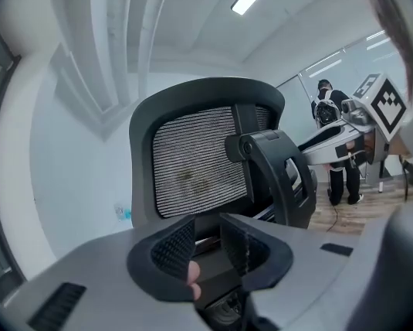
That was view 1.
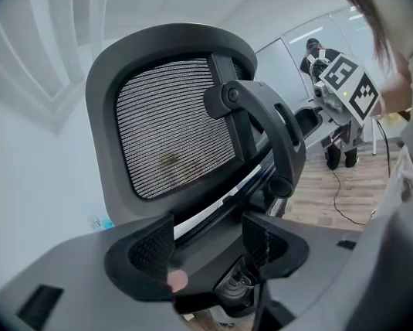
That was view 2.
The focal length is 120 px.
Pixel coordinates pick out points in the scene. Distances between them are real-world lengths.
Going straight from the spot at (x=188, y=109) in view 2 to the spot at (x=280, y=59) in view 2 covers 8.8 ft.
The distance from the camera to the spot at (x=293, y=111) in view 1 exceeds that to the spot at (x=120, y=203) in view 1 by 3.0 ft.
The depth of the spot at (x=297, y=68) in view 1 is 4.8 ft.
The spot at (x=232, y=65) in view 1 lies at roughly 6.8 ft from the camera.
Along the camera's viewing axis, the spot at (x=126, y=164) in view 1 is 3.5 ft out.
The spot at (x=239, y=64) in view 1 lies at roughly 7.3 ft from the camera.
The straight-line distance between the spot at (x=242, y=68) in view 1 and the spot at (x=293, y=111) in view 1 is 5.3 ft.
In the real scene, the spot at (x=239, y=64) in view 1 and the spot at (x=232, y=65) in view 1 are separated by 1.2 ft, point to point.
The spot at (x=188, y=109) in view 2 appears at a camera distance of 0.3 ft.
